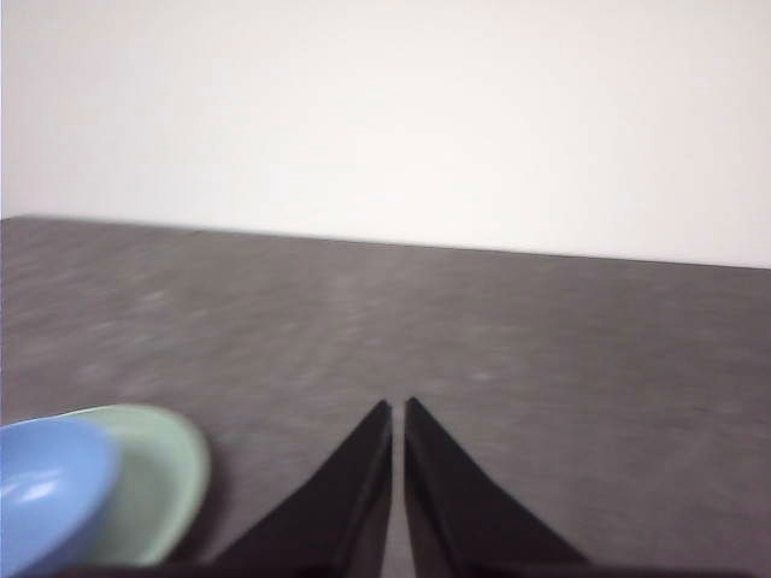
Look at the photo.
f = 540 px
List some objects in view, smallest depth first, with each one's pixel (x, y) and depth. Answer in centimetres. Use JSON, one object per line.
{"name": "blue bowl", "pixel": [59, 476], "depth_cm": 40.3}
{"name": "green plate", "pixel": [163, 483], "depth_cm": 40.3}

